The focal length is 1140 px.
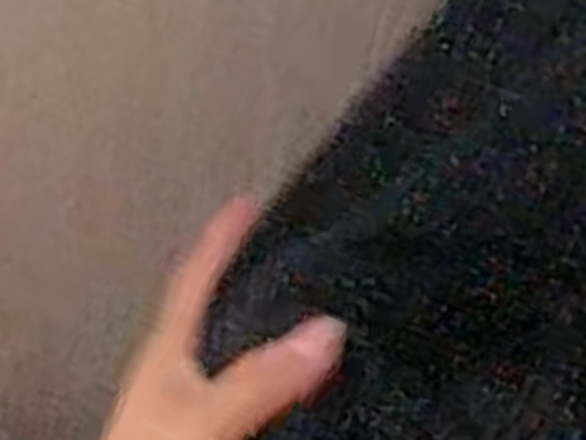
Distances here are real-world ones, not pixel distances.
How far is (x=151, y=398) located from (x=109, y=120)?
1.059 feet

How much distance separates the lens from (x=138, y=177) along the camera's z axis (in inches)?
27.76

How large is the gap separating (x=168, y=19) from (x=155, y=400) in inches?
12.75

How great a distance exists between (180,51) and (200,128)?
5.0 centimetres

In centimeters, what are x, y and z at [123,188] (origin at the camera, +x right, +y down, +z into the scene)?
(-10.5, -2.0, 70.7)

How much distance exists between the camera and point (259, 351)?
39.6 centimetres

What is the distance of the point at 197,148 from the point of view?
70.3cm

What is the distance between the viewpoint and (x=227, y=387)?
1.284 feet

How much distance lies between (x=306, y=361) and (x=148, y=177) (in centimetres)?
33.4

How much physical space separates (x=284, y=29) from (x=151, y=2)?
77mm

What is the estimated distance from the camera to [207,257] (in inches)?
17.35

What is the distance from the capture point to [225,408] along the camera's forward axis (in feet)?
1.273

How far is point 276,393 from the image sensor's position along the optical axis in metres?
0.390

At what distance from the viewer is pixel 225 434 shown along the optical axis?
1.262ft

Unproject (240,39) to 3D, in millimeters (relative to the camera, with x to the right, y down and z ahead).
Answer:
(-31, -103, 676)

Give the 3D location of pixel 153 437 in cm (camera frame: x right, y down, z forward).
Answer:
(-4.7, 7.5, 38.9)

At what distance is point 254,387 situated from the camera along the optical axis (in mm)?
390
